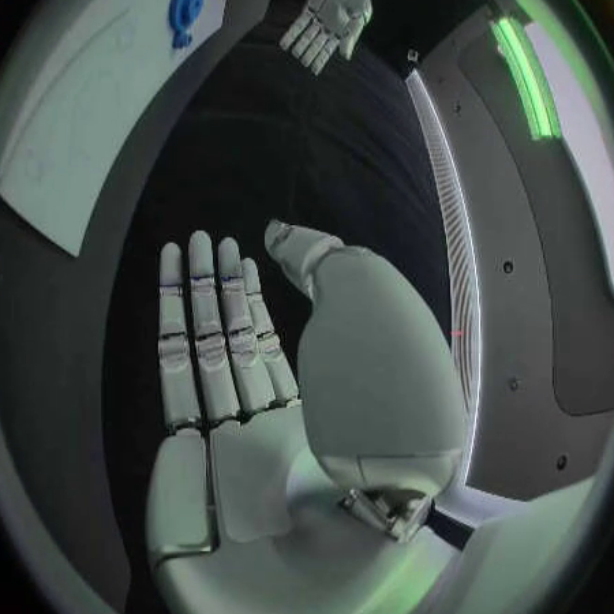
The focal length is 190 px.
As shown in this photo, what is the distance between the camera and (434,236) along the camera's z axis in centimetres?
124.4

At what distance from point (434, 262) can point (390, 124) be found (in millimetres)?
980

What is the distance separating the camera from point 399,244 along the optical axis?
3.214 feet

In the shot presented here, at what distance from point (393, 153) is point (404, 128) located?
0.536 metres

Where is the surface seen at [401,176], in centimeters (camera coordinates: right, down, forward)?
(69.2, -74.8, 109.7)

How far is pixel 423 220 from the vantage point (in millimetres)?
1179

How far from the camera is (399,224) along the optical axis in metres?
1.003

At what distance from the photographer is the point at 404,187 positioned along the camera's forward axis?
109.3 cm

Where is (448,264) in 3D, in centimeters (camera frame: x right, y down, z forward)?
(125.4, -29.3, 133.4)

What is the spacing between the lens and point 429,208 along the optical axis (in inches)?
49.45

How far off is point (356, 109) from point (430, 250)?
0.970m

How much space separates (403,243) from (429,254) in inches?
13.81

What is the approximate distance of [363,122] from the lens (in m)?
0.958

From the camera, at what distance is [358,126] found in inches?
36.36
